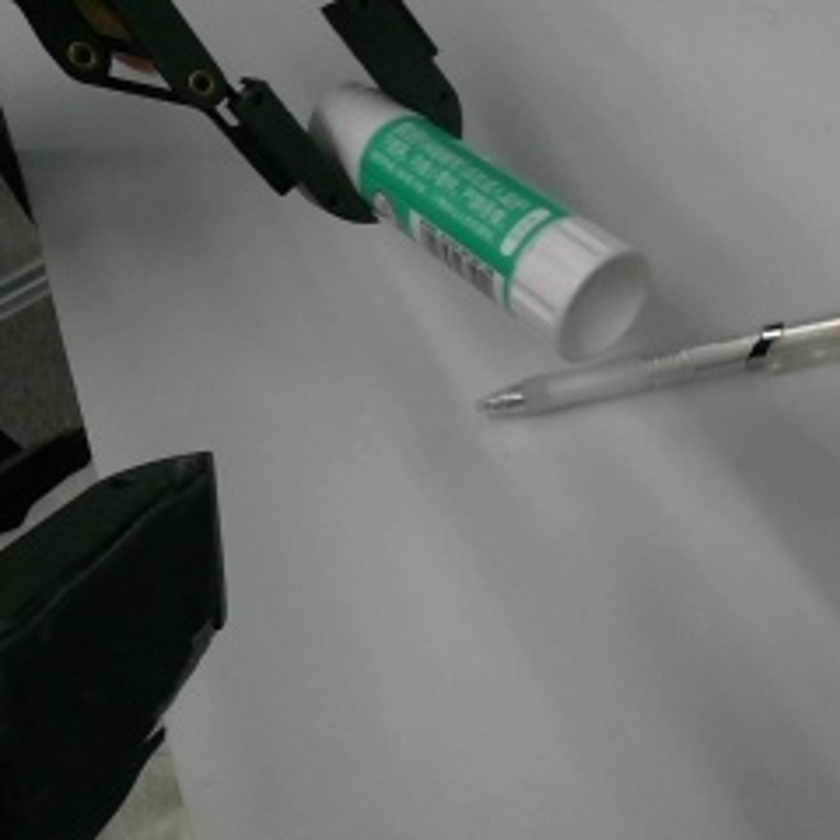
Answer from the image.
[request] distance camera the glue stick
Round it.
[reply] 6 inches.
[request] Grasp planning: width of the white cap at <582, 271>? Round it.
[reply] 1 inch.
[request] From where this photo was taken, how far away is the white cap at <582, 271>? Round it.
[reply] 6 inches.
